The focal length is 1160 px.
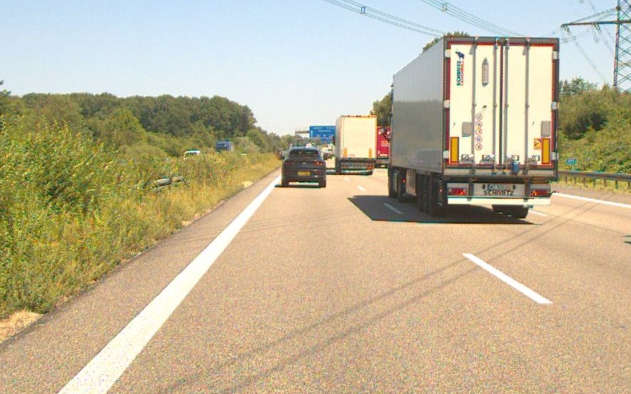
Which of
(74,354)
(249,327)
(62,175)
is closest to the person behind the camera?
(74,354)

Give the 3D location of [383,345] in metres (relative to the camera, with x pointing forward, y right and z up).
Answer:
(9.24, 0.54, -1.12)

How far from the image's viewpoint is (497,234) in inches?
854

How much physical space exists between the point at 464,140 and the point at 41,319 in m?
15.2

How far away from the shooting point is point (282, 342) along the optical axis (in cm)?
933

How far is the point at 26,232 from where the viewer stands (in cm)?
1256

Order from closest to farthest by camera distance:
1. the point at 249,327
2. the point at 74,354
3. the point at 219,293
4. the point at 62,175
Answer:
the point at 74,354 → the point at 249,327 → the point at 219,293 → the point at 62,175

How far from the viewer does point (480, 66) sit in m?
24.6

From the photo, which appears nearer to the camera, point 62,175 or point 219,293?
point 219,293

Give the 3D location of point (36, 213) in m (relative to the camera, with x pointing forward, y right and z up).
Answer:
(13.46, -3.23, -0.19)

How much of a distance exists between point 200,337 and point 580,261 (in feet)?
27.9

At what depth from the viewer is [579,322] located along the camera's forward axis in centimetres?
1066

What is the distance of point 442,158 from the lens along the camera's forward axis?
26.2 metres

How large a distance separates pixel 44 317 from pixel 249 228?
12.5 meters

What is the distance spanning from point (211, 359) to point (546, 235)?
1407cm

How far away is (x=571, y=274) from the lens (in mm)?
14828

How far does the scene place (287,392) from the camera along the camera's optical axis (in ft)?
24.2

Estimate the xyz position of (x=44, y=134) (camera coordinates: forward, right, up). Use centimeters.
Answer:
(2015, -470, 105)

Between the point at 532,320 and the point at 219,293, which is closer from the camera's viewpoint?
the point at 532,320

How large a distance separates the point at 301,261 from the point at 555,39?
10720 millimetres

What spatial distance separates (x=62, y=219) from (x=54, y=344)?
641 cm

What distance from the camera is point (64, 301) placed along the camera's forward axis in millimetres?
11784

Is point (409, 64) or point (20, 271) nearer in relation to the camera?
point (20, 271)
